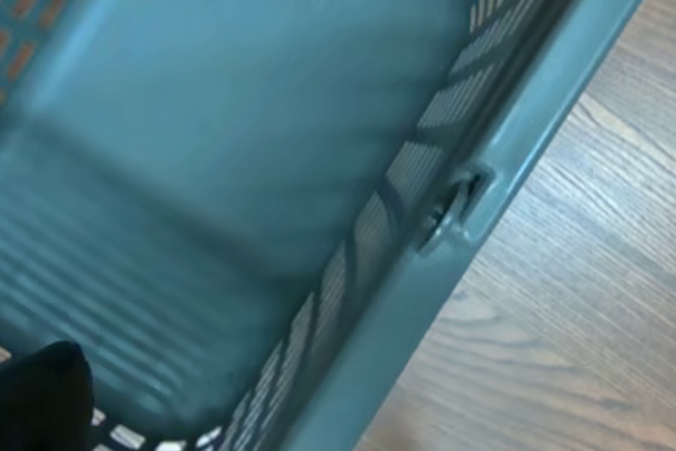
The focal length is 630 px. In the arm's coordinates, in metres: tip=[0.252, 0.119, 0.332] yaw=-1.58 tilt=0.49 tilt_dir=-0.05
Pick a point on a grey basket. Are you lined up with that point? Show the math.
Grey basket: pixel (295, 2)
Spot straight below the gripper: (401, 295)
Gap right in the image ≈ -0.070 m
Gap up in the image ≈ 0.146 m
Image right, in the arm's axes = (cos(yaw), sin(yaw)) = (cos(-1.58), sin(-1.58)) = (-0.009, -1.000)
Image up, in the arm's axes = (-sin(yaw), cos(yaw)) = (1.000, -0.009)
Move = gap right × image right + gap up × image up = -0.070 × (-0.009, -1.000) + 0.146 × (1.000, -0.009) = (0.147, 0.069) m
Goal = tip + move = (0.252, 0.119) + (0.147, 0.069) = (0.399, 0.188) m
Distance to move = √(0.147² + 0.069²) = 0.162 m
Lined up (within 0.02 m)? 0.162 ≥ 0.02, so no
